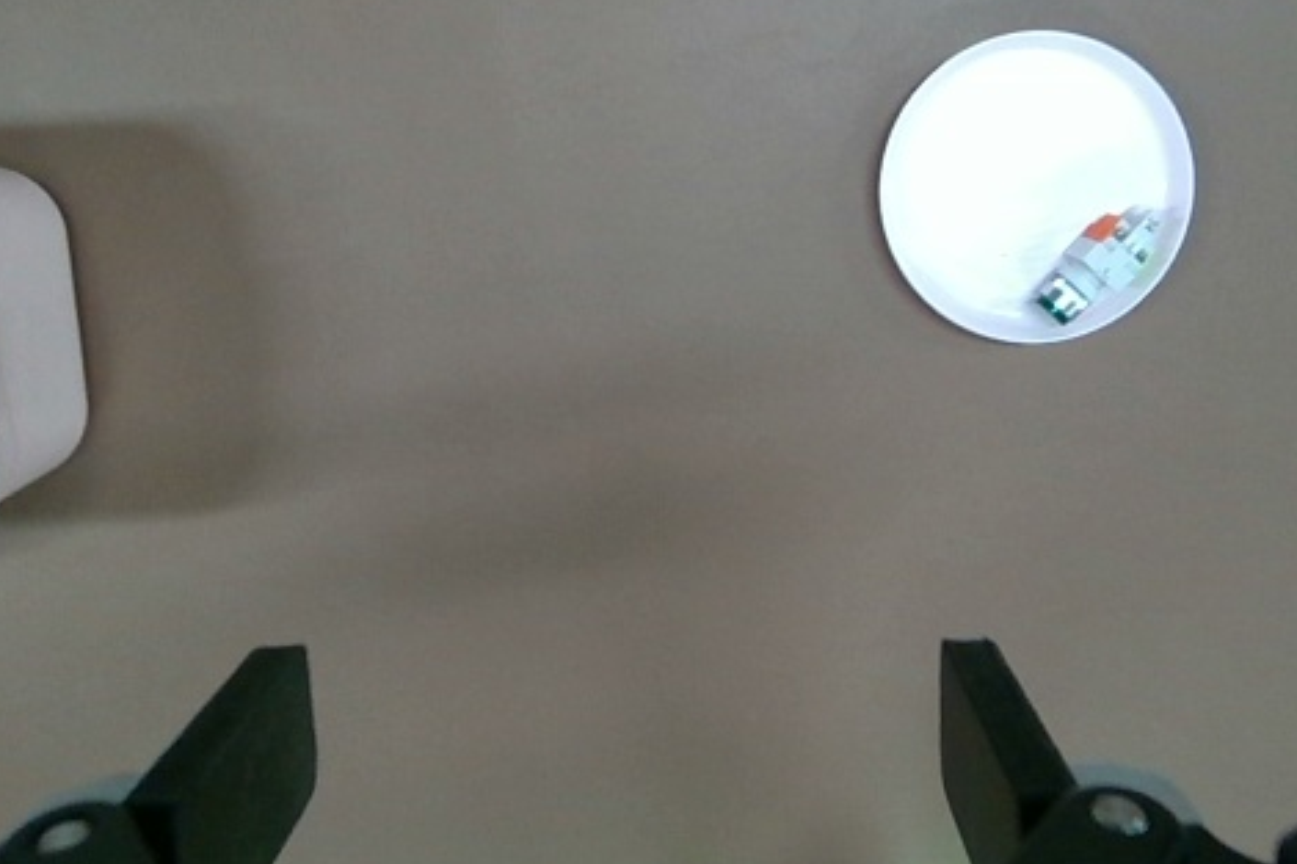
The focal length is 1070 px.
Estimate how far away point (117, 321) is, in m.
0.679
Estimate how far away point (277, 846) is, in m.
0.134
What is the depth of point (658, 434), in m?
0.675
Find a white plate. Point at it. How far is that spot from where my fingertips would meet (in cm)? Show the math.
Where the fingertips would meet: pixel (625, 663), depth ~ 16.4 cm
White plate: pixel (1036, 133), depth ~ 64.1 cm
Ahead = object depth - fingertip depth = 64.1 - 16.4 = 47.7 cm
Right of the fingertips ~ 21.5 cm
Down from the fingertips ~ -14.4 cm
Total distance = sqrt(ahead**2 + right**2 + down**2) = sqrt(47.7**2 + 21.5**2 + (-14.4)**2) = 54.3 cm
